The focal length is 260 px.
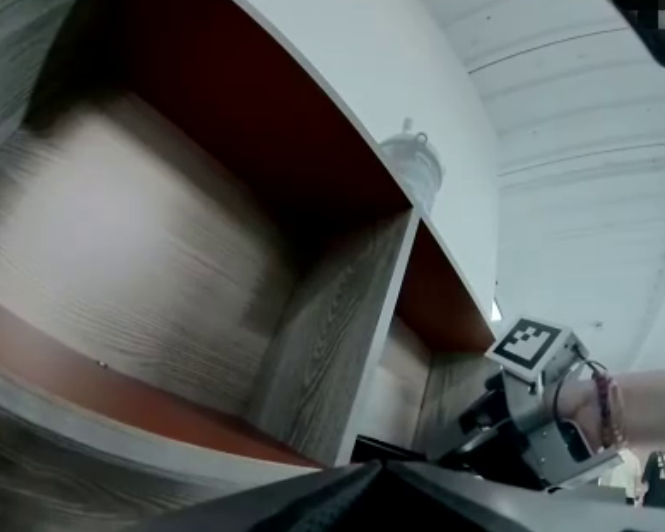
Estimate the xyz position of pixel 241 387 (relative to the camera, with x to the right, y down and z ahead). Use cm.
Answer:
(-8.5, 10.5, 21.3)

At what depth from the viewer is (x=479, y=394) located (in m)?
0.326

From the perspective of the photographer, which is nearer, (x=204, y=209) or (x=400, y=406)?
(x=204, y=209)

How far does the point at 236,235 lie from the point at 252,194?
0.048m

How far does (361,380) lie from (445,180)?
628 mm

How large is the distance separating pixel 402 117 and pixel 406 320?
434 millimetres

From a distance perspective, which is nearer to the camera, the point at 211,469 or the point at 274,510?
the point at 274,510

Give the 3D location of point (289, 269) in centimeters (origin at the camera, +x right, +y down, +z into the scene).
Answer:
(-4.5, 0.3, 27.8)

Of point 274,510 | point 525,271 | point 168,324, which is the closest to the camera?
point 274,510

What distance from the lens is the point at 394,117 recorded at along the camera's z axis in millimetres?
503

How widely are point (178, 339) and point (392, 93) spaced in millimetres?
592

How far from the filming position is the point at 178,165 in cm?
22.4

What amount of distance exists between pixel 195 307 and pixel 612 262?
2.910 m

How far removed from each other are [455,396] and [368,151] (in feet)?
1.243

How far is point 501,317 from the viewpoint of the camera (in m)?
2.196

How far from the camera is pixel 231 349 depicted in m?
0.218

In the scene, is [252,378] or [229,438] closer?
[229,438]

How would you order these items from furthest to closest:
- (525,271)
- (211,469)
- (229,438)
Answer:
1. (525,271)
2. (229,438)
3. (211,469)

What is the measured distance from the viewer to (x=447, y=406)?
1.154 feet

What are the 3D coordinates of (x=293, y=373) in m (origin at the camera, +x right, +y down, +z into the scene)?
(-0.032, 0.079, 0.184)

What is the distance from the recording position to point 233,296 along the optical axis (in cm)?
23.2

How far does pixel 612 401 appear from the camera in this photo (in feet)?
0.363

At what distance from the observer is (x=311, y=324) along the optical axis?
206mm
